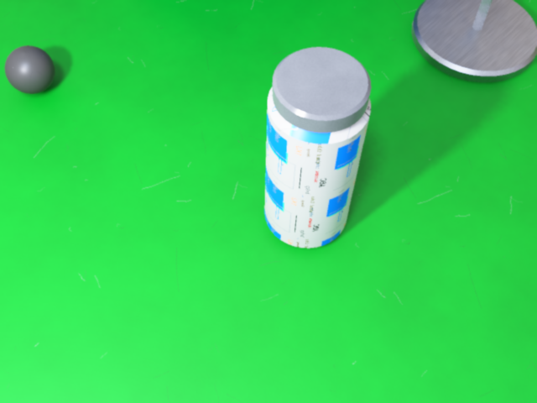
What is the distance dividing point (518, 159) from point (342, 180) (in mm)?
197

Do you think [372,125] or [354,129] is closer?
[354,129]

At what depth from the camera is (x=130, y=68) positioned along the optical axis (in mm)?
596

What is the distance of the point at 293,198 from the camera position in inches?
17.48

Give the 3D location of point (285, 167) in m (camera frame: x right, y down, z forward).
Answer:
(0.011, -0.021, 0.421)

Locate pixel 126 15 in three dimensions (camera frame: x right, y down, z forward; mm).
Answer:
(-133, -174, 632)

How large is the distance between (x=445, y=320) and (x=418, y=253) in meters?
0.055

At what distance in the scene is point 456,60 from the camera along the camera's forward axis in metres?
0.589

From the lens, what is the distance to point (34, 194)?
52.2 centimetres

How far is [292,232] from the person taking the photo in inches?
18.92

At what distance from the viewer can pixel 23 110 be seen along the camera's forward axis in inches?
22.35

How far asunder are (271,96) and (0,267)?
0.783 ft

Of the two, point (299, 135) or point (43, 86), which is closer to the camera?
point (299, 135)

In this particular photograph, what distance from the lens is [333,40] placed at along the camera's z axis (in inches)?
24.38

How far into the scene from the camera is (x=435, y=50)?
59.5 centimetres

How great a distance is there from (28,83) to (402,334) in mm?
355

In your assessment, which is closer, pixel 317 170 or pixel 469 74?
pixel 317 170

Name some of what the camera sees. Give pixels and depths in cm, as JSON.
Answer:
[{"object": "ball", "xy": [29, 70], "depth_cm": 54.7}]
